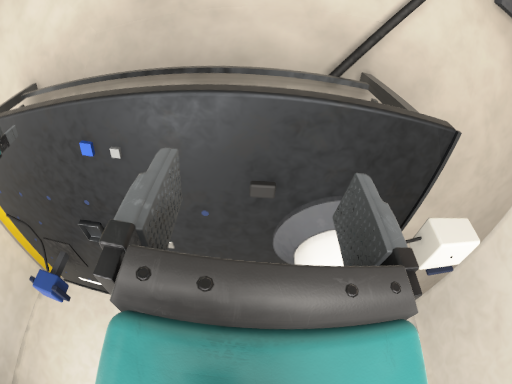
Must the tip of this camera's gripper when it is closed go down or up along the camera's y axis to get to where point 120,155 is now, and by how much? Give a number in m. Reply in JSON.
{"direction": "up", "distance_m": 0.126}

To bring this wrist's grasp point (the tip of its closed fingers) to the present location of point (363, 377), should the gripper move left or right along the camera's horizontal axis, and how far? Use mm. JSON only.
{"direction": "right", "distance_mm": 23}

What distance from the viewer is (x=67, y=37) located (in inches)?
38.86

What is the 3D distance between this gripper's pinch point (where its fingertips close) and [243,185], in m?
0.705

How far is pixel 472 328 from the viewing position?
7.496 feet

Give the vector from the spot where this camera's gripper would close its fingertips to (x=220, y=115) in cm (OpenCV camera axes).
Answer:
(-10.7, -21.7, 52.0)

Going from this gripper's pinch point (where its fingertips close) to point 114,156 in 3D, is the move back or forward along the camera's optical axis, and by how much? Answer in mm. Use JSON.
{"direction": "forward", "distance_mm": 601}

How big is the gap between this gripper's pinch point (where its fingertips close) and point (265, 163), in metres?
0.642

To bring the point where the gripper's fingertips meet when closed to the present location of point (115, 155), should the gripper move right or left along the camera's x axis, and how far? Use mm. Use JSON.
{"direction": "left", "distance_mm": 502}

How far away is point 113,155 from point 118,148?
39mm

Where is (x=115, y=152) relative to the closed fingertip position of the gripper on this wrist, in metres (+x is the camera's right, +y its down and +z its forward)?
(-0.497, -0.135, 0.589)

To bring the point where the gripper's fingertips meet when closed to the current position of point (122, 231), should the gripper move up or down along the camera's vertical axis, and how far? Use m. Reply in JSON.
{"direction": "down", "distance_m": 0.017}

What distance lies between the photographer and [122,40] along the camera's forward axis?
42.49 inches

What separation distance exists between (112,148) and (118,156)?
0.121 feet

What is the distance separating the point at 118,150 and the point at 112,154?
3.6 centimetres

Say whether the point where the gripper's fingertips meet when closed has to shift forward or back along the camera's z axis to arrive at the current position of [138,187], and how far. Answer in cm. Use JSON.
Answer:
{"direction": "back", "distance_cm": 4.2}

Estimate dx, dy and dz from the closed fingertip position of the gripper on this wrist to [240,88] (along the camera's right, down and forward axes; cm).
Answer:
(-4.9, -29.0, 49.3)

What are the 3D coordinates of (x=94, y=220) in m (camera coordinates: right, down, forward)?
(-0.836, 0.148, 1.021)

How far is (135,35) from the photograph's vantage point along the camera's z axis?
1069 mm

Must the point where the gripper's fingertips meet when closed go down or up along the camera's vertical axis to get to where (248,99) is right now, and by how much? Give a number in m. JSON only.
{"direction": "up", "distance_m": 0.251}
